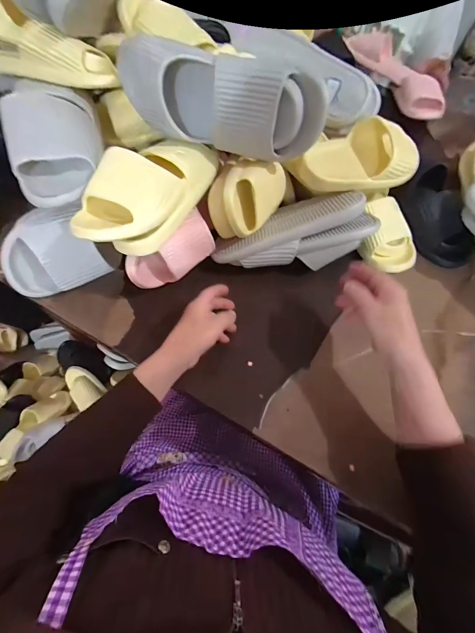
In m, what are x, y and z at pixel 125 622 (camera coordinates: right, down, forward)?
(-0.062, 0.167, 0.157)

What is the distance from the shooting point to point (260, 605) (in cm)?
19.0

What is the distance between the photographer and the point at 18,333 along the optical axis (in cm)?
111.2

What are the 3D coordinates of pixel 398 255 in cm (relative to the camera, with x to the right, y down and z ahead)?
(28.5, -10.9, 50.9)

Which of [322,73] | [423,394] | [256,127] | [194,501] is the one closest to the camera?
[194,501]

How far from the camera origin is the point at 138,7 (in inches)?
17.16

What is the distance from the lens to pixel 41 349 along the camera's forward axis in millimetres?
1168

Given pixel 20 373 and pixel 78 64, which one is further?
pixel 20 373

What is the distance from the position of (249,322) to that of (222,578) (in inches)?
13.06

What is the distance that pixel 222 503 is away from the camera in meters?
0.270

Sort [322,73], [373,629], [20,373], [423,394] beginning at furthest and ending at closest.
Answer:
[20,373]
[322,73]
[423,394]
[373,629]

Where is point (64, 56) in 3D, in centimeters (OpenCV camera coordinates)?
(-25.2, -37.9, 41.8)

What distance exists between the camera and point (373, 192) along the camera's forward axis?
567 millimetres

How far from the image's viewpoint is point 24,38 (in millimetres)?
409

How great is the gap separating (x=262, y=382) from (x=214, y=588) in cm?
25.7

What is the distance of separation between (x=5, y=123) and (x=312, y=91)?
1.240ft

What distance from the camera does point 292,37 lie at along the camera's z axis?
1.686 feet

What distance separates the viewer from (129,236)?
1.145 ft

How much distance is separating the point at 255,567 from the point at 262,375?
9.53 inches

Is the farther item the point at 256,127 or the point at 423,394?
the point at 256,127

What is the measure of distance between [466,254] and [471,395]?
0.841ft

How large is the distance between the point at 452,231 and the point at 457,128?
48.3cm

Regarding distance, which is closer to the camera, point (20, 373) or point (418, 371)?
point (418, 371)
